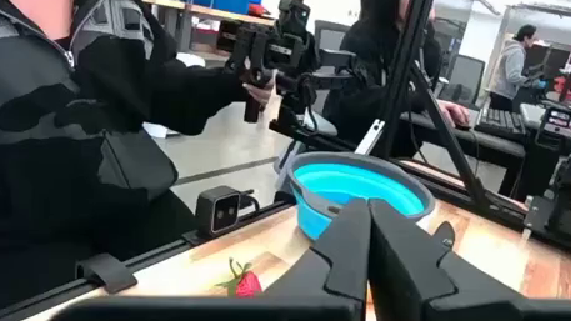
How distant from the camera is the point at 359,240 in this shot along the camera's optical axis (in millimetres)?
78

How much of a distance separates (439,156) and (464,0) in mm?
4384

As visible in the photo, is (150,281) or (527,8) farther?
(527,8)

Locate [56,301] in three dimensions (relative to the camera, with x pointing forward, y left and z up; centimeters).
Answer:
(36.4, 18.8, -11.7)

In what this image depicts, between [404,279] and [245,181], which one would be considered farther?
[245,181]

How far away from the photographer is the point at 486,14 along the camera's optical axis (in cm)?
449.6

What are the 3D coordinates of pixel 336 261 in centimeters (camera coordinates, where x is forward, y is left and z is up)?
(7.0, -0.9, -1.7)

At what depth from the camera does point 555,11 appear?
13.736 ft

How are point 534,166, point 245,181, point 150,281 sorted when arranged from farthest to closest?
point 245,181, point 534,166, point 150,281

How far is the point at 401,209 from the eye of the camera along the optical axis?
1.835 feet

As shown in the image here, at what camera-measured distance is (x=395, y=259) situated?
0.073m

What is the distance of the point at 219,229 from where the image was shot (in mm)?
492

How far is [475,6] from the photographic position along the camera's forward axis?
4538 millimetres

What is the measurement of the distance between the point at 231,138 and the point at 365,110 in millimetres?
2867

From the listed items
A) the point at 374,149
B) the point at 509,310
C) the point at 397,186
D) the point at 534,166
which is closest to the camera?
the point at 509,310

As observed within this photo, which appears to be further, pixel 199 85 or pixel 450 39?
pixel 450 39

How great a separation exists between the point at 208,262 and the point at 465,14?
195.87 inches

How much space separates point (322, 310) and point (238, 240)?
0.475 metres

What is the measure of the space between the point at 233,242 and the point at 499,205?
51.2 cm

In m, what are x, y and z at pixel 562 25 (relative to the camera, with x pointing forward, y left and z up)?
(4.177, -3.094, 1.505)

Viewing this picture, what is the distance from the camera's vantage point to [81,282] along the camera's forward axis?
38.6cm

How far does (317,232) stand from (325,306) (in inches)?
18.71

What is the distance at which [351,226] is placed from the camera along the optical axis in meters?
0.085
